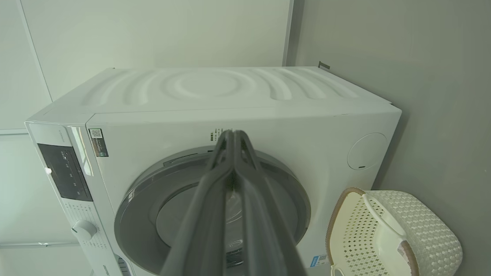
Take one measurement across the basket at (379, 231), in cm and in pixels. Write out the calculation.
Real span ~ 23.3 cm
Edges: (327, 231), (451, 231)
Span in pixels = 451 - 327 = 124 px
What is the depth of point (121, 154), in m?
0.404
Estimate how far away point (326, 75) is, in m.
0.636
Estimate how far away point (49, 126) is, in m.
0.374
